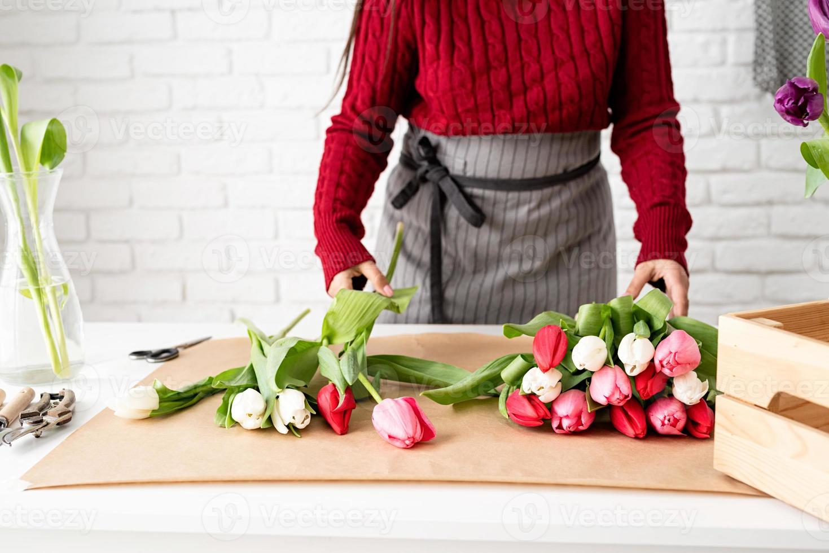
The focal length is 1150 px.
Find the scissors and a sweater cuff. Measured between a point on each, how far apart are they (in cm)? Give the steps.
Scissors: pixel (165, 351), depth ≈ 164.1 cm
Sweater cuff: pixel (664, 234), depth ≈ 173.6 cm
Difference across the image ≈ 75.2 cm
Depth difference = 173.6 - 164.1 = 9.5 cm
Straight-line distance = √(difference across the image² + depth difference²) = √(75.2² + 9.5²) = 75.8 cm
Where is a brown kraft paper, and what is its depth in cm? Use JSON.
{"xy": [360, 448], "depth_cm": 131.3}
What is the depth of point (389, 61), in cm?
184.5
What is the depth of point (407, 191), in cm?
197.6
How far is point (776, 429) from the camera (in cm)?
119.0
